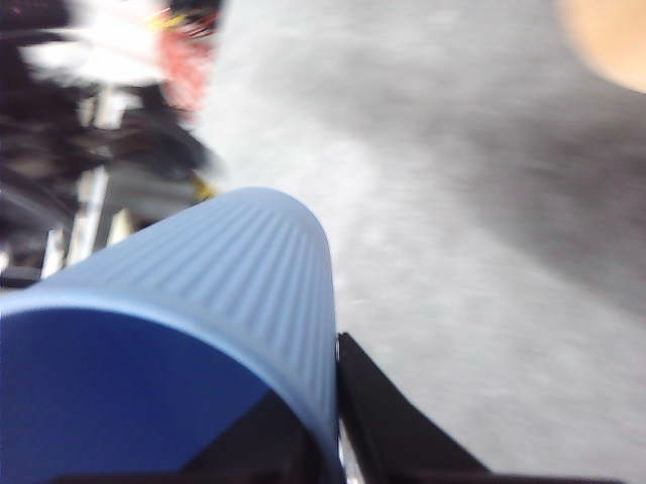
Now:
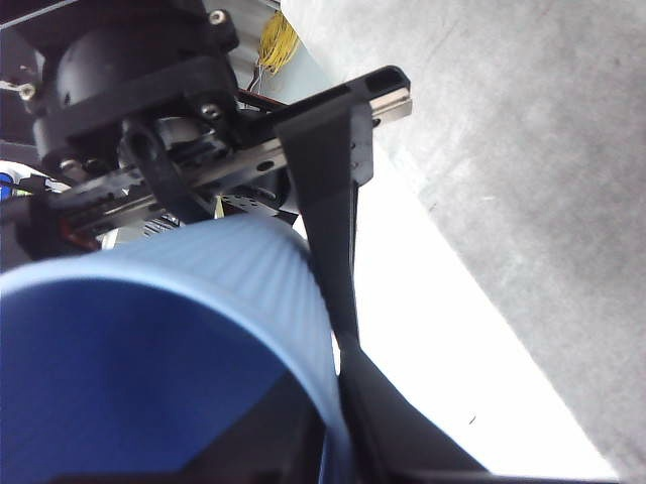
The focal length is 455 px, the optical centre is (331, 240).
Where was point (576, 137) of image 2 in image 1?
[401, 247]
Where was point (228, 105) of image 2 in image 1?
moved
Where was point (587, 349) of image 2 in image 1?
[435, 416]
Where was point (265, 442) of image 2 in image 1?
on the gripper
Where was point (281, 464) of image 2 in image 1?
on the gripper
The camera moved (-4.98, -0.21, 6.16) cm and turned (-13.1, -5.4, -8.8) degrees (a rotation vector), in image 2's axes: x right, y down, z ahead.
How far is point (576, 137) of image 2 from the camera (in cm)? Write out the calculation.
Same point in image 1: (401, 247)
Lens distortion: small
Without the rotation = (401, 247) rotated by (13.1, 5.4, 8.8) degrees = (454, 156)
Disparity in x = 454 - 576 = -122 px
Pixels from centre = 454 - 331 = 123 px
Depth = (focal length * move right - pixels from centre * move ahead) / disparity = (455 * (-4.98) - 123 * 6.16) / (-122) = (-2265.9 - 757.68) / (-122) = -3023.58 / (-122) = 24.8 cm
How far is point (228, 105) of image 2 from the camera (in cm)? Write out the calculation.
Same point in image 1: it moved, so can't triangulate
Estimated depth: about 14.3 cm
